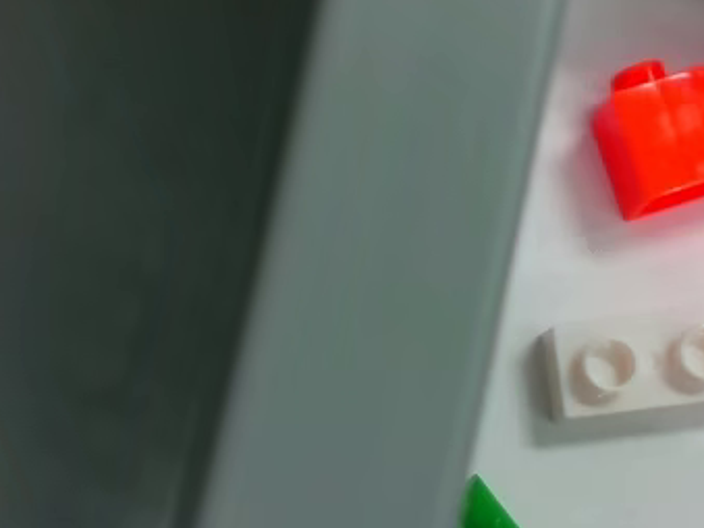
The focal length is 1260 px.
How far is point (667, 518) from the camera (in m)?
0.214
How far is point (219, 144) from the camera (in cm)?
21.2
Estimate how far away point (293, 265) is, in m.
0.055
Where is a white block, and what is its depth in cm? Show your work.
Location: (675, 358)
Edges: (638, 318), (650, 409)
Size in the image = sqrt((650 - 638)^2 + (409 - 318)^2) = 92 px
Real size ≈ 1.5 cm
Depth = focal length * real size / size in the image = 1260 * 1.5 / 92 = 20.5 cm
